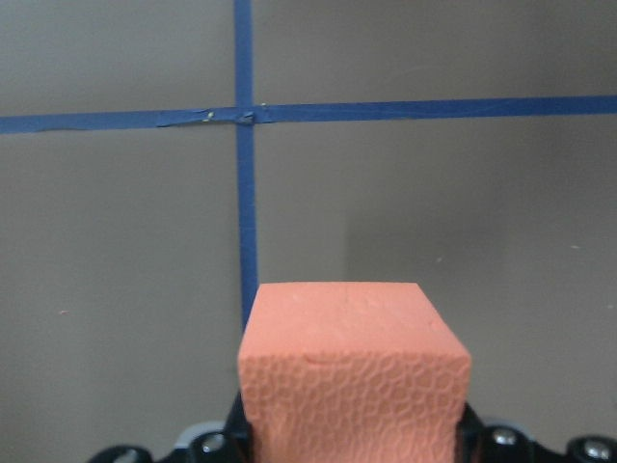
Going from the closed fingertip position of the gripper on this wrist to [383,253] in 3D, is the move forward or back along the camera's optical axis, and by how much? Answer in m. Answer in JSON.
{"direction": "forward", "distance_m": 0.094}

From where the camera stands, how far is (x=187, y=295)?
0.854ft

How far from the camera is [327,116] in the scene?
251mm

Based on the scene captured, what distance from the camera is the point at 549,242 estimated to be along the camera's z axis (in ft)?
0.823

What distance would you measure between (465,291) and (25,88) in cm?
27.8

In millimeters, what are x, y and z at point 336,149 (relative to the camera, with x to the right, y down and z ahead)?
(15, -47, 252)

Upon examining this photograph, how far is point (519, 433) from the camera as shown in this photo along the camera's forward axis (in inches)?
4.29

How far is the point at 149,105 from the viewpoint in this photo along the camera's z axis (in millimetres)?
255

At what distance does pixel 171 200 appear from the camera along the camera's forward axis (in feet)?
0.846

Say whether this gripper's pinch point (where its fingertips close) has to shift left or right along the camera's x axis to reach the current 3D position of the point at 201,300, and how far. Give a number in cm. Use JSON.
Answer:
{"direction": "left", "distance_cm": 7.5}

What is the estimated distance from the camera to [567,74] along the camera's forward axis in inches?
9.67

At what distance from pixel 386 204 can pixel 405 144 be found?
1.40 inches

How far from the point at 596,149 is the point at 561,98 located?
0.113ft

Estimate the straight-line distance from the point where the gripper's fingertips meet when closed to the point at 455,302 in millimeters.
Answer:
119

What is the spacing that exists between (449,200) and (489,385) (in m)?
0.108

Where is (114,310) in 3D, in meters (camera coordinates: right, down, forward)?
(-0.115, 0.045, 0.262)

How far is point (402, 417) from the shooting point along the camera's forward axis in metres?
0.117

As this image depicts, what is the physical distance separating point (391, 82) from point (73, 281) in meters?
0.216

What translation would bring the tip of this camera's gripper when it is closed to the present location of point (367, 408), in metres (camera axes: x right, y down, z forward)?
(0.003, -0.012, -0.044)

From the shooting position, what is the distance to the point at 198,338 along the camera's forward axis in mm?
261

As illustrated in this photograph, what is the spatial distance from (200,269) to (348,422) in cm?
16.3

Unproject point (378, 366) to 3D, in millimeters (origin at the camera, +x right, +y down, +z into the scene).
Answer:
(18, 34, 114)
